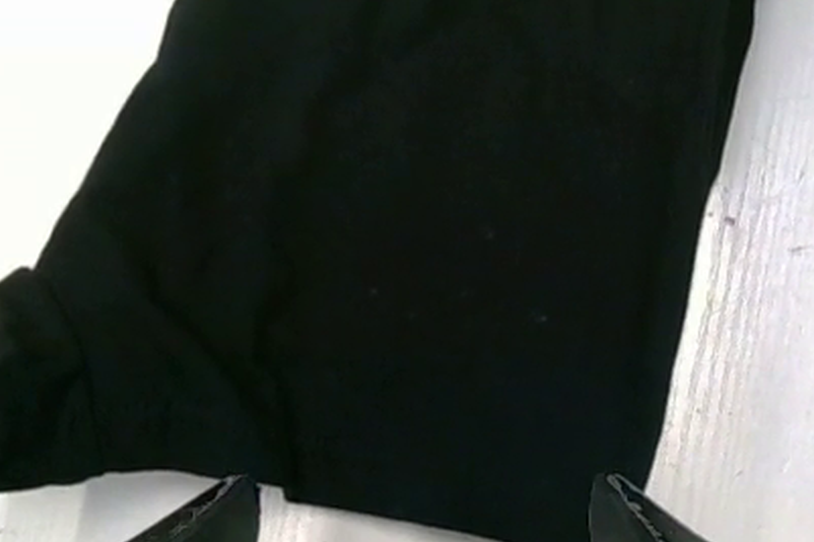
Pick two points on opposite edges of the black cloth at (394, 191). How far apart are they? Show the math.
Real size ~ 16.5 cm
Endpoints: (96, 156), (699, 228)
Size in the image = sqrt((699 - 96)**2 + (228 - 156)**2) = 607 px
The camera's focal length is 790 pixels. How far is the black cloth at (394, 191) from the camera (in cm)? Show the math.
Depth = focal length * real size / size in the image = 790 * 16.5 / 607 = 21.5 cm
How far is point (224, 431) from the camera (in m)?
0.21
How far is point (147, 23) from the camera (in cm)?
22.9
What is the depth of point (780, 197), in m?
0.23
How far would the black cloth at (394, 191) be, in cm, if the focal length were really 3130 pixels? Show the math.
Depth = focal length * real size / size in the image = 3130 * 16.5 / 607 = 85.1 cm
